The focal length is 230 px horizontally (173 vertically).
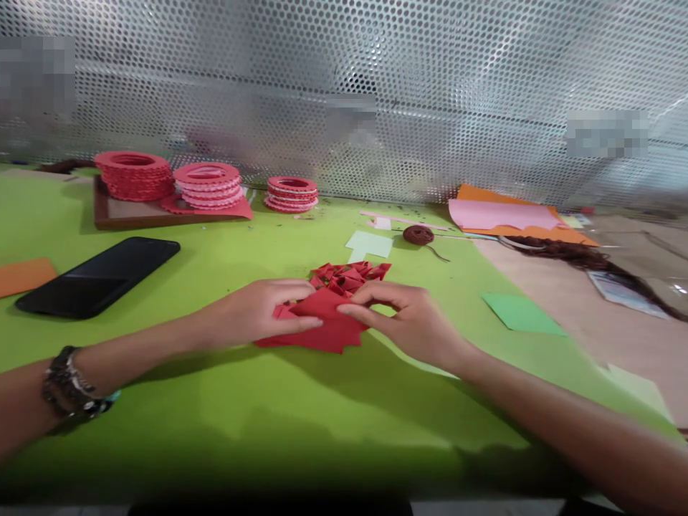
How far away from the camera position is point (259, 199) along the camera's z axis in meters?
0.540

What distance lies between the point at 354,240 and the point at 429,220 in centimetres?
28.2

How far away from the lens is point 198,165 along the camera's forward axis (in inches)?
16.23

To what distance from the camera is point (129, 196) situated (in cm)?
36.8

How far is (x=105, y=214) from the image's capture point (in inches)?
13.04

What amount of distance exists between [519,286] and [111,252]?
0.624 m

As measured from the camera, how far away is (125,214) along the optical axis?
342 mm

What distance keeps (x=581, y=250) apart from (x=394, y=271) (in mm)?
484

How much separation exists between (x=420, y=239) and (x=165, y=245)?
426 millimetres

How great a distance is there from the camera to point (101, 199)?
34.6 centimetres

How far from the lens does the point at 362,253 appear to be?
40.9 centimetres

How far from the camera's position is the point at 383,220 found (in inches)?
21.73

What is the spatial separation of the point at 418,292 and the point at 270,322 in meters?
0.125

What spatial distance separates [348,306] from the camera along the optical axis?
0.196 metres

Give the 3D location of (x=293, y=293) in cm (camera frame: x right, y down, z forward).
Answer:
(-4.4, 4.0, 19.0)

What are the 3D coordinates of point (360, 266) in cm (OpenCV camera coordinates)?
(2.2, 1.6, 34.5)

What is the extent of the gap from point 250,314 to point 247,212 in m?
0.344

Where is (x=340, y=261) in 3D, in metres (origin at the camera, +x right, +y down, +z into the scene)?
(-0.008, 0.008, 0.374)
